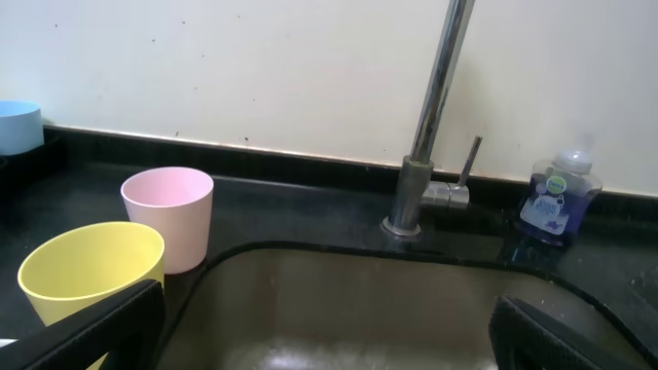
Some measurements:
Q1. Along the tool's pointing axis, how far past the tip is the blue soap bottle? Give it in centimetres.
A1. approx. 30.4 centimetres

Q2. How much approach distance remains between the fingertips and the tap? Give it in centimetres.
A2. approx. 31.2 centimetres

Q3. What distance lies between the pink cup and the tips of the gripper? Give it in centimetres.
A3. approx. 22.9 centimetres

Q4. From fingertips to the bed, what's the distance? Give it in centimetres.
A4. I can't tell, because I don't see any bed.

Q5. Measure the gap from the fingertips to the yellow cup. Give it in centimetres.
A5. approx. 23.7 centimetres

